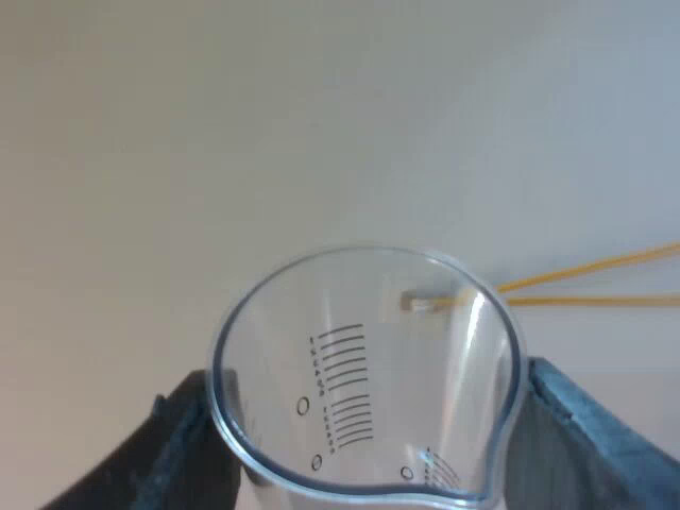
How far from the camera would you say the spot at (x=261, y=77) is? approximately 832 mm
How far from the camera would you say the spot at (x=563, y=315) is? approximately 1022 mm
How far from the camera would you say the spot at (x=532, y=47) is? approximately 1015 mm
How far from the camera would you say the spot at (x=493, y=200) is? approximately 1041 mm
